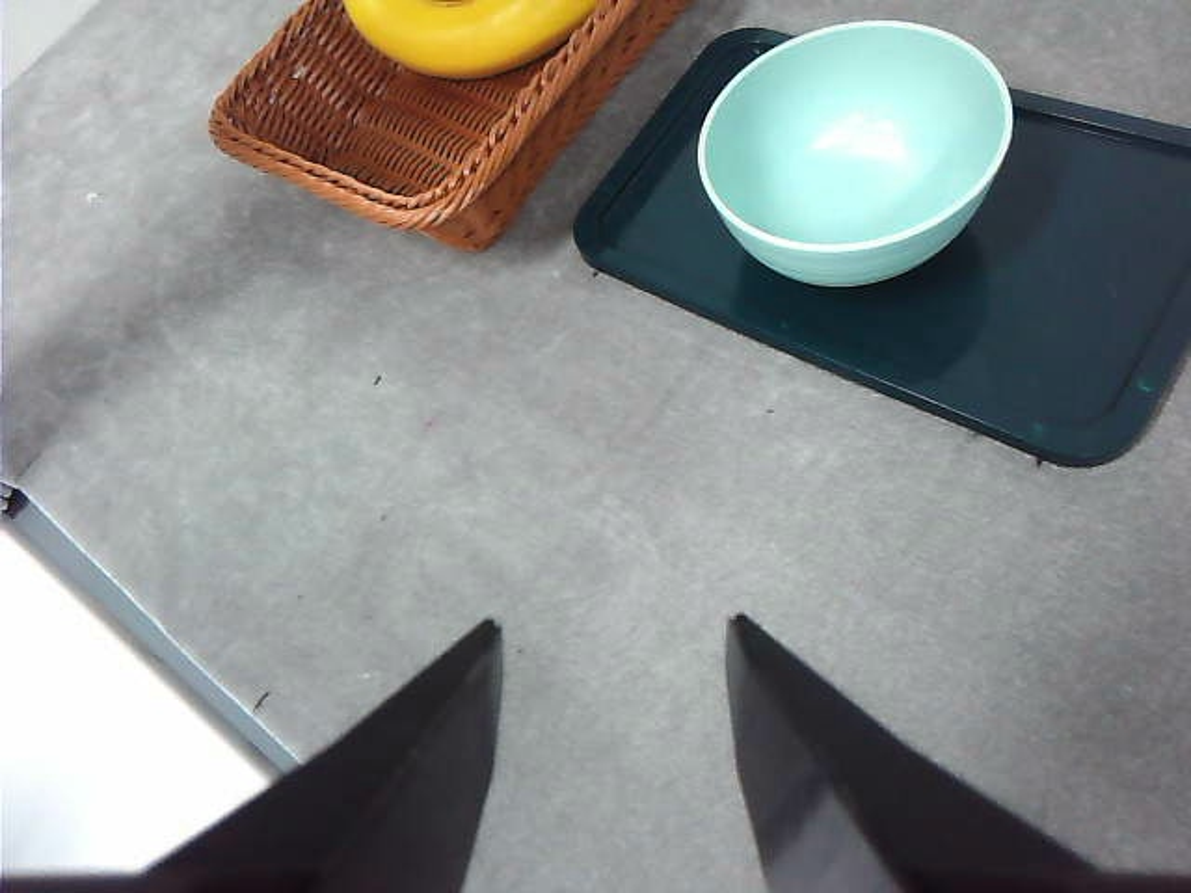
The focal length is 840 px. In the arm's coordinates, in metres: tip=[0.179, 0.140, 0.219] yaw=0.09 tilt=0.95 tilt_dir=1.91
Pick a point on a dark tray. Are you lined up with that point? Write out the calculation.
Dark tray: at (1039, 335)
Where the gripper would land if it went straight down: (791, 817)
Error right in the picture ≈ 0.115 m
Error up in the picture ≈ 0.171 m
Picture right, in the arm's axes = (cos(yaw), sin(yaw)) = (cos(0.09), sin(0.09)) = (0.996, 0.090)
Picture up, in the arm's axes = (-sin(yaw), cos(yaw)) = (-0.090, 0.996)
Move = error right × picture right + error up × picture up = 0.115 × (0.996, 0.090) + 0.171 × (-0.090, 0.996) = (0.099, 0.181) m
New position = tip + move = (0.179, 0.140) + (0.099, 0.181) = (0.278, 0.321) m
Distance to move = √(0.099² + 0.181²) = 0.206 m
Lined up (within 0.02 m)? 0.206 ≥ 0.02, so no
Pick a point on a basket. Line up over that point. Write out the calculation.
Basket: at (436, 157)
Where the gripper would land if it went straight down: (791, 817)
Error right in the picture ≈ -0.158 m
Error up in the picture ≈ 0.340 m
Picture right, in the arm's axes = (cos(yaw), sin(yaw)) = (cos(0.09), sin(0.09)) = (0.996, 0.090)
Picture up, in the arm's axes = (-sin(yaw), cos(yaw)) = (-0.090, 0.996)
Move = error right × picture right + error up × picture up = -0.158 × (0.996, 0.090) + 0.340 × (-0.090, 0.996) = (-0.188, 0.324) m
New position = tip + move = (0.179, 0.140) + (-0.188, 0.324) = (-0.009, 0.464) m
Distance to move = √((-0.188)² + 0.324²) = 0.375 m
Lined up before moving (within 0.02 m)? 0.375 ≥ 0.02, so no
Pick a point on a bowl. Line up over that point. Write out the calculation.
Bowl: at (853, 147)
Where the gripper would land if it went straight down: (791, 817)
Error right in the picture ≈ 0.059 m
Error up in the picture ≈ 0.278 m
Picture right, in the arm's axes = (cos(yaw), sin(yaw)) = (cos(0.09), sin(0.09)) = (0.996, 0.090)
Picture up, in the arm's axes = (-sin(yaw), cos(yaw)) = (-0.090, 0.996)
Move = error right × picture right + error up × picture up = 0.059 × (0.996, 0.090) + 0.278 × (-0.090, 0.996) = (0.034, 0.282) m
New position = tip + move = (0.179, 0.140) + (0.034, 0.282) = (0.213, 0.422) m
Distance to move = √(0.034² + 0.282²) = 0.284 m
Lined up before moving (within 0.02 m)? 0.284 ≥ 0.02, so no
